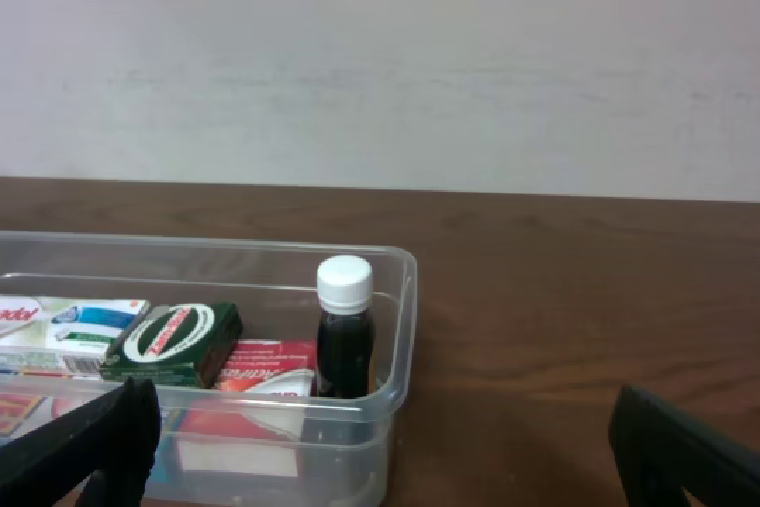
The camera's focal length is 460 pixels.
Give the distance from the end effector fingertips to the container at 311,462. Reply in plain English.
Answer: Approximately 15.0 cm.
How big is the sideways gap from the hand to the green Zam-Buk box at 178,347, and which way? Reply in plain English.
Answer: About 12.5 cm left.
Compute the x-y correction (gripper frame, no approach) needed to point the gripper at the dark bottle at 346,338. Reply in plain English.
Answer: Shift 2.1 cm left and 7.5 cm down.
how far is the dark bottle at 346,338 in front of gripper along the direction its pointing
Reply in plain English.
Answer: 13.4 cm along the approach axis.
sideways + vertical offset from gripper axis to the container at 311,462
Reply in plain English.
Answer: You'd move 3.6 cm left and 11.5 cm down.
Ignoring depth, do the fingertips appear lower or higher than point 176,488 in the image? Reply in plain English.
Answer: In the image, the fingertips appear higher than point 176,488.
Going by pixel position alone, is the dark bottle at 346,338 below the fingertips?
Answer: No.
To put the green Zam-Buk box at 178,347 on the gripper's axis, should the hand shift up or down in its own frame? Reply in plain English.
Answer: It's down.
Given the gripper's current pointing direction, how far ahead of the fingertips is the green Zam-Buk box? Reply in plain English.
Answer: Estimated 15.2 cm.
